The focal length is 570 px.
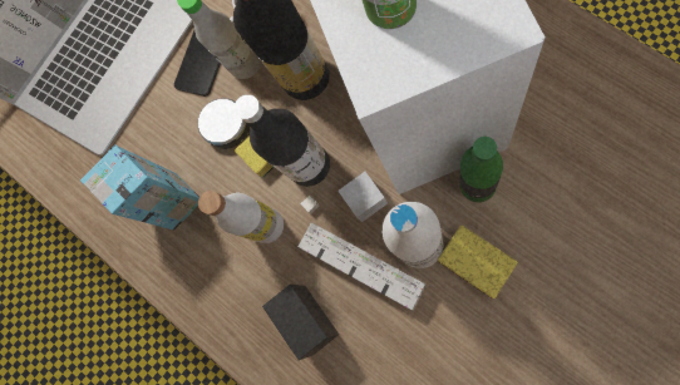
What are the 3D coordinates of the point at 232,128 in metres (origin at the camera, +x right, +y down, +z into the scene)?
(-0.181, -0.110, 0.988)

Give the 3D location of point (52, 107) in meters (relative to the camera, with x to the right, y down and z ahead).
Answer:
(-0.527, -0.159, 1.090)

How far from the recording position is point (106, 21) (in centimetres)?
110.6

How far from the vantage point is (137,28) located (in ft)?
3.578

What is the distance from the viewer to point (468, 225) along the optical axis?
0.913 m

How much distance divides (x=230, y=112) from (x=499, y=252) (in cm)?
50.8

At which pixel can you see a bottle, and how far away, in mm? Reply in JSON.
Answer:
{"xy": [242, 216], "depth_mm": 819}

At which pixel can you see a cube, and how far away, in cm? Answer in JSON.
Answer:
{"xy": [363, 197], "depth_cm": 90.1}

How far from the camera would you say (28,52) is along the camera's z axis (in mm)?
1080

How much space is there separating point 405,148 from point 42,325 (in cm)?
171.4

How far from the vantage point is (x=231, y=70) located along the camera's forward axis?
1008mm

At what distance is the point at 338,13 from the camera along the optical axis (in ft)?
1.911

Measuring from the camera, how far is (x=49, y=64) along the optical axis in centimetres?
111.0

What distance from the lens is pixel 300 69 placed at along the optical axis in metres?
0.893
